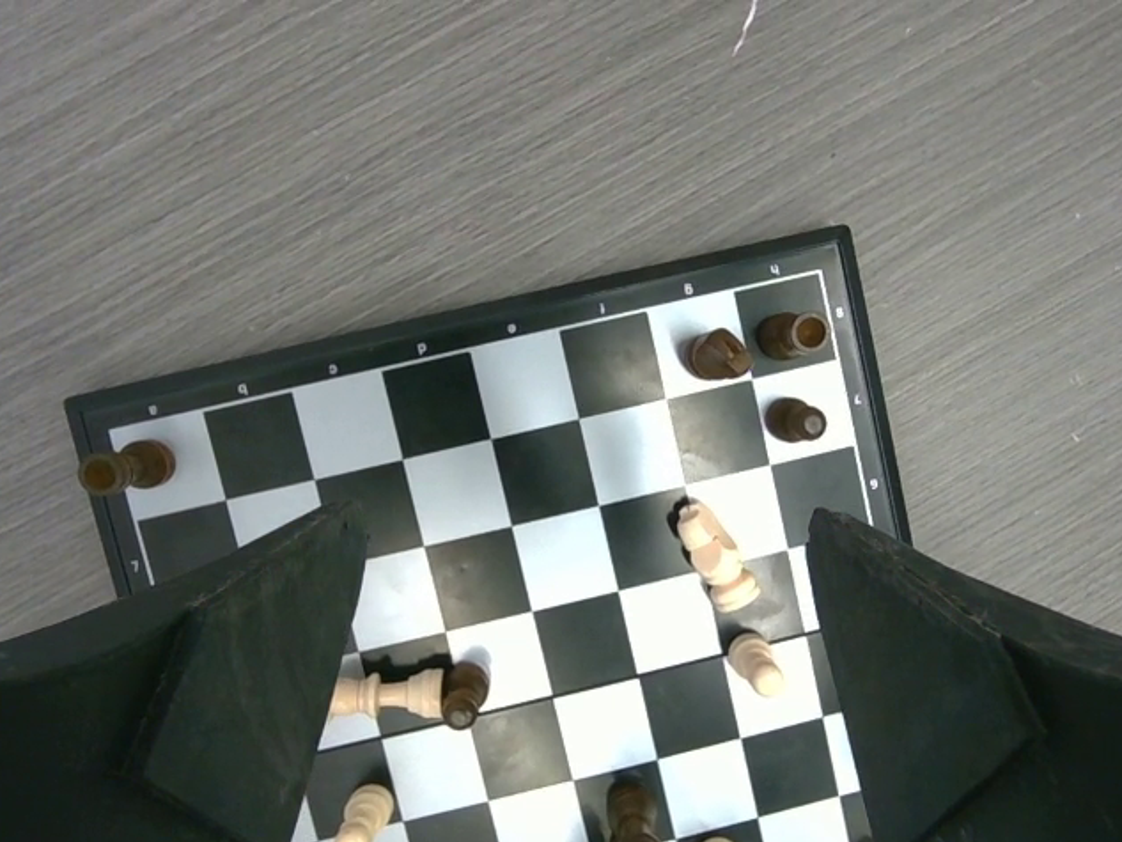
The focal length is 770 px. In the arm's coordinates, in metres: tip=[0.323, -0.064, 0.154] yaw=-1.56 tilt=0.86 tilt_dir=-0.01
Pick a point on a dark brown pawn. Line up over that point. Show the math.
Dark brown pawn: pixel (135, 468)
Going straight down, the gripper lands at: (576, 474)
Gap right in the picture ≈ -0.143 m
Gap up in the picture ≈ 0.003 m
Picture right, in the arm's axes = (cos(yaw), sin(yaw)) = (cos(-1.56), sin(-1.56)) = (0.011, -1.000)
Picture up, in the arm's axes = (-sin(yaw), cos(yaw)) = (1.000, 0.011)
Move = gap right * picture right + gap up * picture up = -0.143 * (0.011, -1.000) + 0.003 * (1.000, 0.011) = (0.001, 0.143) m
New position = tip + move = (0.323, -0.064) + (0.001, 0.143) = (0.324, 0.079) m
Distance to move = sqrt(0.001^2 + 0.143^2) = 0.143 m
Lined up already (within 0.02 m)? 0.143 >= 0.02, so no
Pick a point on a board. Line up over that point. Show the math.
Board: pixel (511, 421)
Going straight down, the gripper lands at: (576, 474)
Gap right in the picture ≈ -0.023 m
Gap up in the picture ≈ 0.018 m
Picture right, in the arm's axes = (cos(yaw), sin(yaw)) = (cos(-1.56), sin(-1.56)) = (0.011, -1.000)
Picture up, in the arm's axes = (-sin(yaw), cos(yaw)) = (1.000, 0.011)
Move = gap right * picture right + gap up * picture up = -0.023 * (0.011, -1.000) + 0.018 * (1.000, 0.011) = (0.018, 0.023) m
New position = tip + move = (0.323, -0.064) + (0.018, 0.023) = (0.341, -0.041) m
Distance to move = sqrt(0.018^2 + 0.023^2) = 0.029 m
Lined up already (within 0.02 m)? 0.029 >= 0.02, so no
